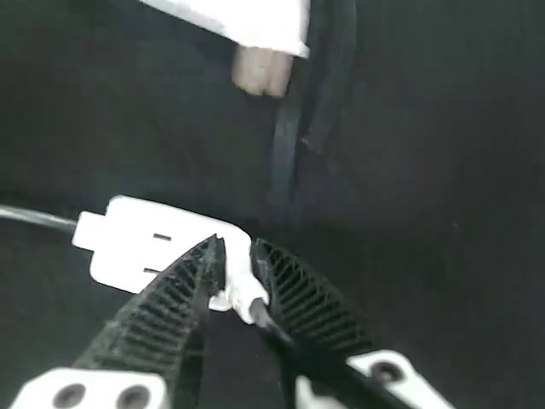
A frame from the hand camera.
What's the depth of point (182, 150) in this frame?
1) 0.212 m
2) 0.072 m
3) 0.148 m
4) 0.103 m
3
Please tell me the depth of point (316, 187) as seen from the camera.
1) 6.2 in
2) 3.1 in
1
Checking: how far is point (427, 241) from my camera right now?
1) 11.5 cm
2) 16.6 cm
2
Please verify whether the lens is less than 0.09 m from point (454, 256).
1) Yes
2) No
2
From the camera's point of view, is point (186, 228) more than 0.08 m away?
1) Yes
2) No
1
